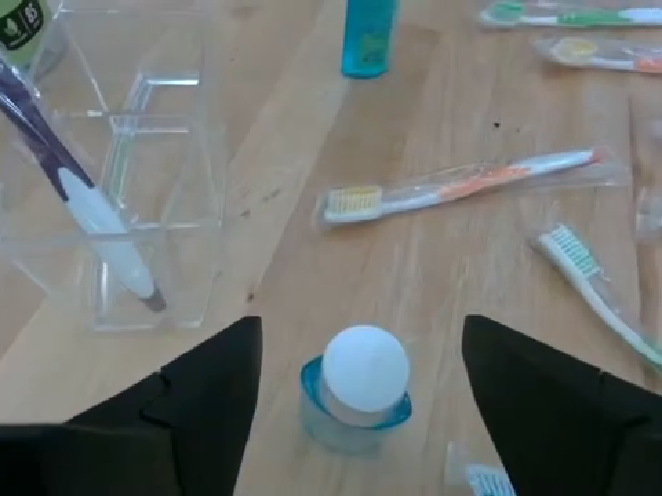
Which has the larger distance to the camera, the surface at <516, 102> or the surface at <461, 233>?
I think the surface at <516, 102>.
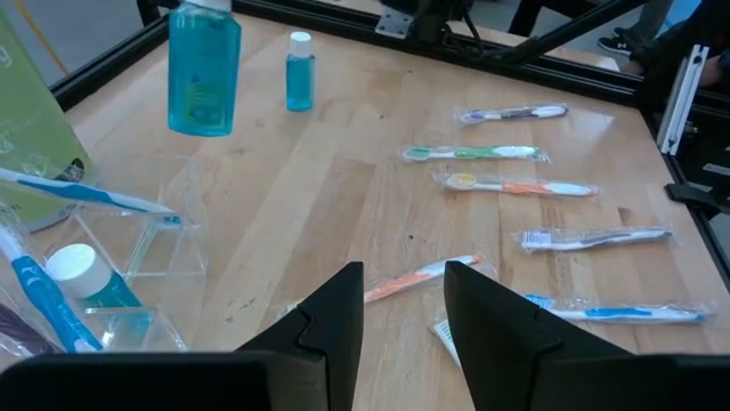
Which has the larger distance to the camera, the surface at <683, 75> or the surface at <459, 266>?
I think the surface at <683, 75>.
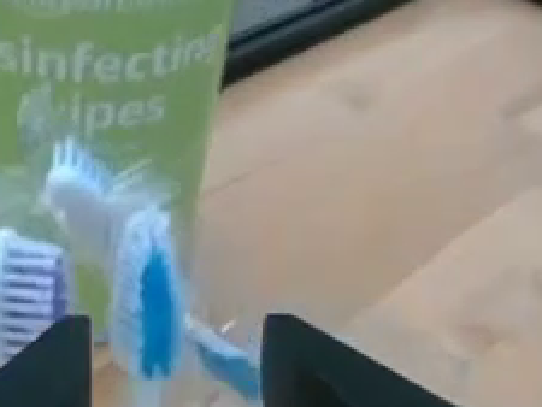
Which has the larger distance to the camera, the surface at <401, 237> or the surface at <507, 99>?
I think the surface at <507, 99>.
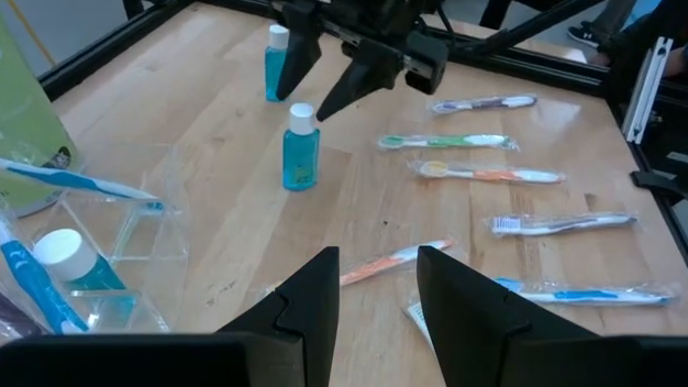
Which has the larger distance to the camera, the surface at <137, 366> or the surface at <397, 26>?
I think the surface at <397, 26>.
